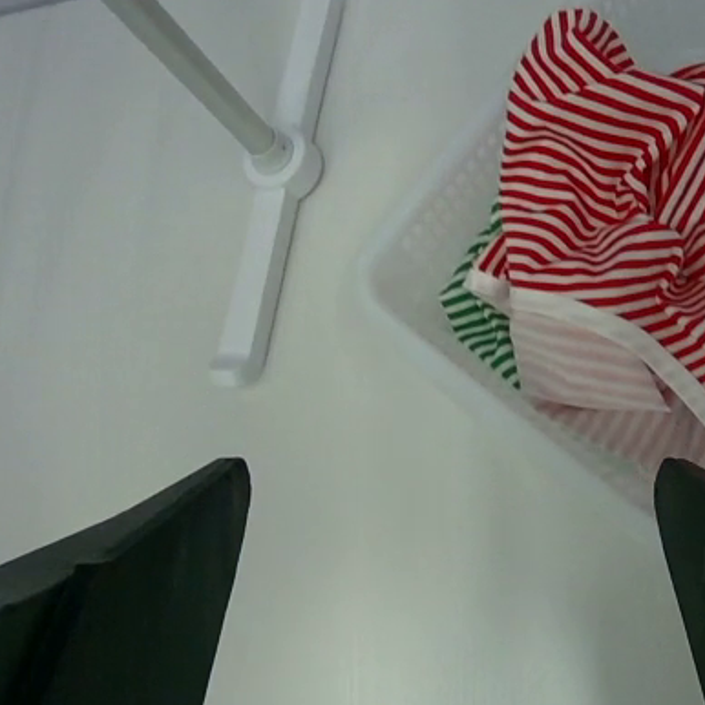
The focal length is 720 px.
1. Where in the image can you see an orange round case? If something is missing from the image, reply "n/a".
n/a
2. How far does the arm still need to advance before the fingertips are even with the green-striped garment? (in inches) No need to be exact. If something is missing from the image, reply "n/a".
around 10 in
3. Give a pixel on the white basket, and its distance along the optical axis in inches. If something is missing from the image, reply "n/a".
(415, 309), 18 in
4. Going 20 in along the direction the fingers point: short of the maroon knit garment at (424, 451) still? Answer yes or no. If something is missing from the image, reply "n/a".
n/a
